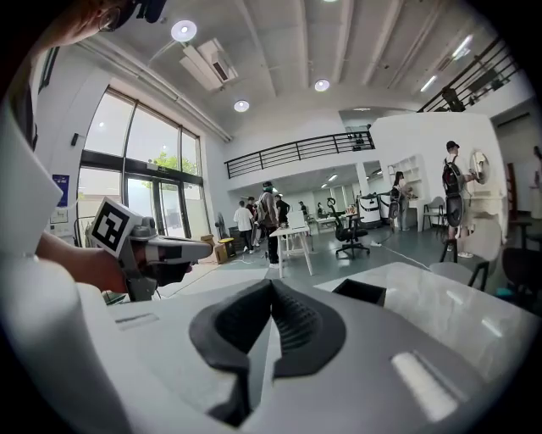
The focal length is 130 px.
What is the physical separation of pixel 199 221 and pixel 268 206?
9.193 feet

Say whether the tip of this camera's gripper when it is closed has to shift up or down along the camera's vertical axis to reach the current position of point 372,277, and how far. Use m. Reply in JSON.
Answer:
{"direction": "down", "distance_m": 0.213}

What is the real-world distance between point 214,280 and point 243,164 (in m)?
4.46

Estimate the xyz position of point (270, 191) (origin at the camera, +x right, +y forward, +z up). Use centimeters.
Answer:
(-1.7, 249.7, 49.9)

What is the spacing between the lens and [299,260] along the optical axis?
2.59m

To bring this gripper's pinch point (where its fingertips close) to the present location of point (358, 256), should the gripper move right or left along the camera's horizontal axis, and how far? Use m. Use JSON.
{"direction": "right", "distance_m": 1.653}

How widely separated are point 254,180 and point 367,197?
407.4 centimetres

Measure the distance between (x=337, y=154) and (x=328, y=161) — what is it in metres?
0.47

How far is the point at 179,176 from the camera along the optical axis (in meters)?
3.13

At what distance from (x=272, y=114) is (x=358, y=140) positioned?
3.85m

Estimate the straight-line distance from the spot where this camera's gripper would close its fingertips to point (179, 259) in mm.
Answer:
146

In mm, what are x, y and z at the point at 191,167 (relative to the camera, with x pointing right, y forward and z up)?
(-2757, 3868, 1698)

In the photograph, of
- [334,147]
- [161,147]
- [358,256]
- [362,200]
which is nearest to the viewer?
[358,256]

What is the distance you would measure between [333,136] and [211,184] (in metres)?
4.99

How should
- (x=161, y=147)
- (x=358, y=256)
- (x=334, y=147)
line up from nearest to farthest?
(x=358, y=256) → (x=161, y=147) → (x=334, y=147)

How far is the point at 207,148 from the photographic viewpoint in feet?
13.53

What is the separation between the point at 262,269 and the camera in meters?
2.48

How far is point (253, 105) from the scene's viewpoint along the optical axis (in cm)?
465.8

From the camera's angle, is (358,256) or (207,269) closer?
(358,256)

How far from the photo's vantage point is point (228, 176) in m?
5.32

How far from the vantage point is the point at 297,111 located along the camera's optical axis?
4448 millimetres

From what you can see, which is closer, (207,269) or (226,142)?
(207,269)

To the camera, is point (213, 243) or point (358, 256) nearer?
point (358, 256)

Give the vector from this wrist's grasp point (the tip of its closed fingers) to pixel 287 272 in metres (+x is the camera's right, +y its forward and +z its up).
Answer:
(0.293, 2.054, -0.944)

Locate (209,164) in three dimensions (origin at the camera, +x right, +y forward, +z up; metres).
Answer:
(-2.252, 4.219, 1.910)

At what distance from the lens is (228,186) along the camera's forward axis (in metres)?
5.18

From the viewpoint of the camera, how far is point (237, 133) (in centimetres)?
504.5
